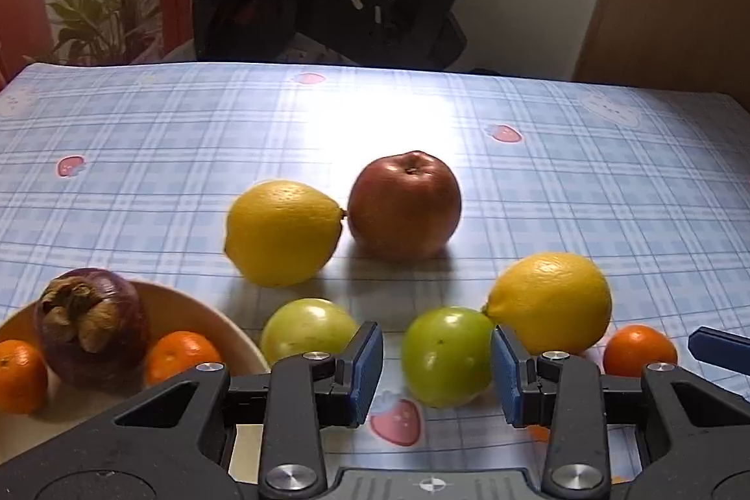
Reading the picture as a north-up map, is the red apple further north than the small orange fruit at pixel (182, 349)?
Yes.
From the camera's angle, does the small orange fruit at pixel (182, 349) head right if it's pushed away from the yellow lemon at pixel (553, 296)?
No.
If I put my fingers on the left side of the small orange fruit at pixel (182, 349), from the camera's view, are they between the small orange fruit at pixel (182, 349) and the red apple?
No.
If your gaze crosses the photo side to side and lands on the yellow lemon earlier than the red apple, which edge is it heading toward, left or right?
Left.
